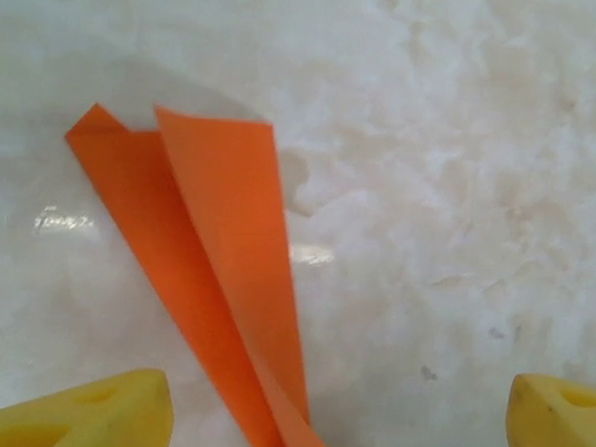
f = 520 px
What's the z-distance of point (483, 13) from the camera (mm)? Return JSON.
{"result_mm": 271}
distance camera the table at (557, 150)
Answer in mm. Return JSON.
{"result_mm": 307}
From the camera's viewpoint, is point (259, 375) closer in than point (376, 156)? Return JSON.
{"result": true}
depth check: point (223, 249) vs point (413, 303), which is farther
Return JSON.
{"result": "point (413, 303)"}
